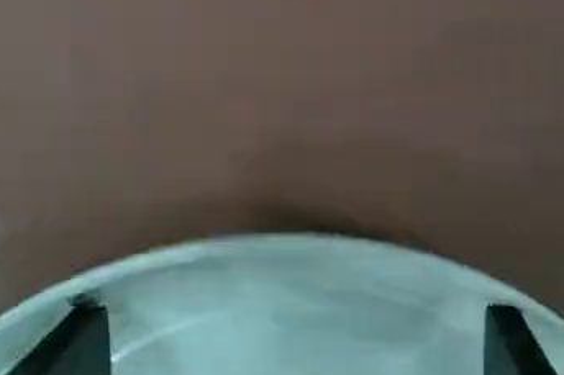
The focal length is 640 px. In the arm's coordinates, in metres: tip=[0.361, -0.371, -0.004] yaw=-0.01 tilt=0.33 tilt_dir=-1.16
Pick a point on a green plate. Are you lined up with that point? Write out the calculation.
Green plate: pixel (286, 361)
Spot straight below the gripper: (302, 311)
Gap right in the picture ≈ -0.005 m
Gap up in the picture ≈ -0.008 m
Picture right, in the arm's axes = (cos(yaw), sin(yaw)) = (cos(-0.01), sin(-0.01)) = (1.000, -0.010)
Picture up, in the arm's axes = (-sin(yaw), cos(yaw)) = (0.010, 1.000)
Move = gap right × picture right + gap up × picture up = -0.005 × (1.000, -0.010) + (-0.008) × (0.010, 1.000) = (-0.005, -0.008) m
Goal = tip + move = (0.361, -0.371) + (-0.005, -0.008) = (0.356, -0.379) m
Distance to move = √((-0.005)² + (-0.008)²) = 0.009 m
Lined up (within 0.02 m)? 0.009 < 0.02, so yes
